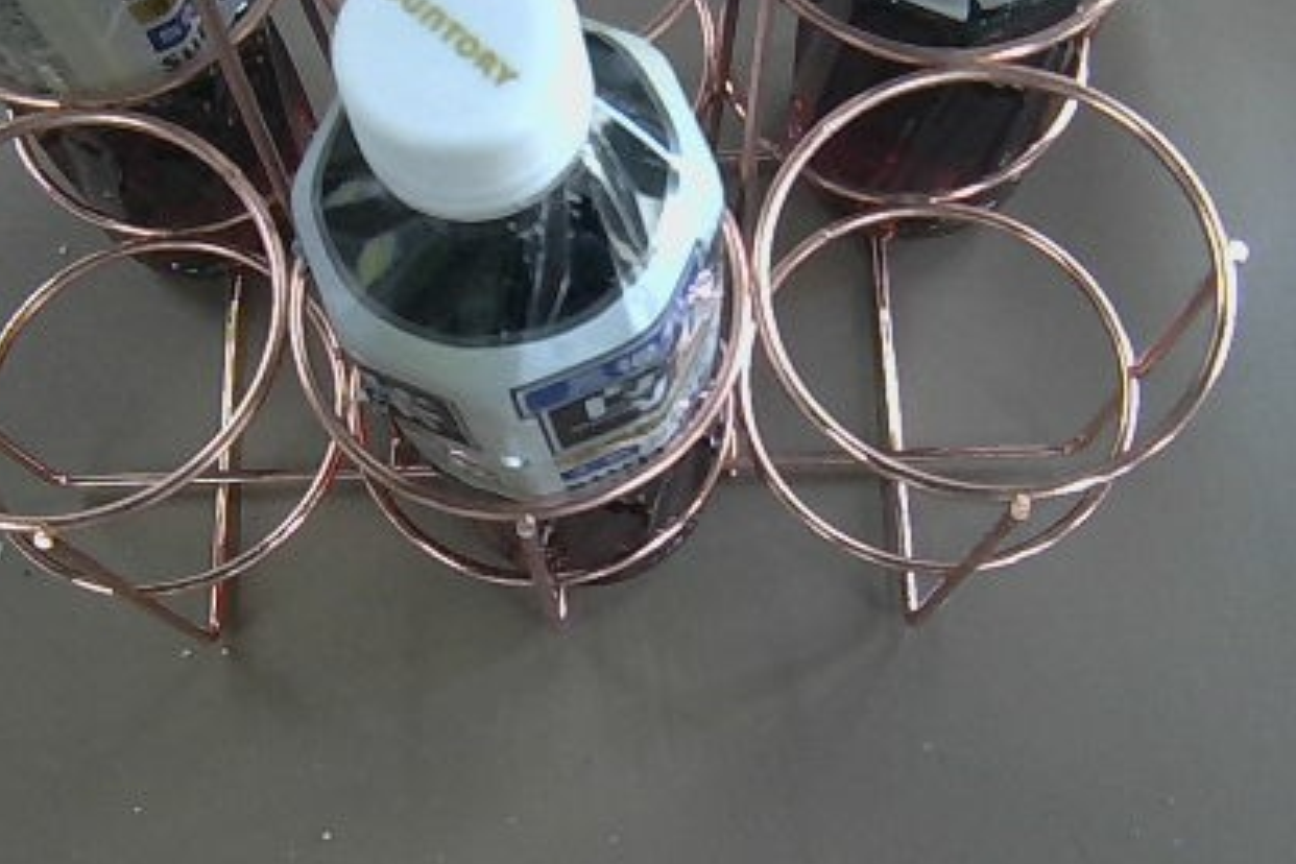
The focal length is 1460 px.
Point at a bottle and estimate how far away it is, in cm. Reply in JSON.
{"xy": [508, 183], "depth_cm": 17.7}
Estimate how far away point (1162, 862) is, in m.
0.347
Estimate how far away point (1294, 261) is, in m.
0.385
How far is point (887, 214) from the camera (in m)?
0.336
